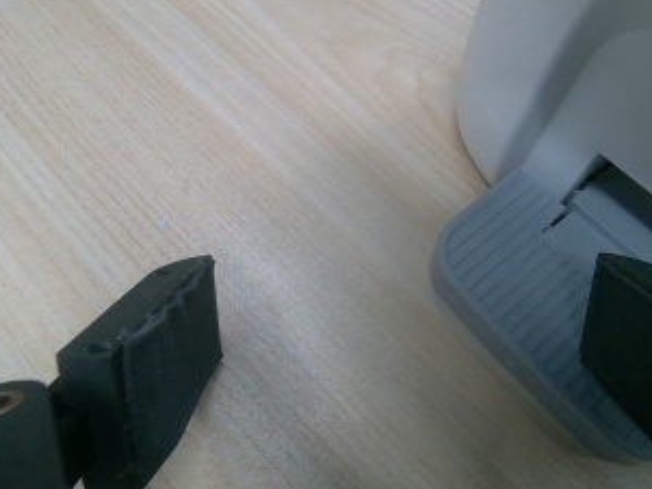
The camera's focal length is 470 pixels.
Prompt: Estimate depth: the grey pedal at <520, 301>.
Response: 4.2 inches.

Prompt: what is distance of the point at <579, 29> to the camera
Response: 3.5 inches.

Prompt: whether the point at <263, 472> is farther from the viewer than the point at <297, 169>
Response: No.

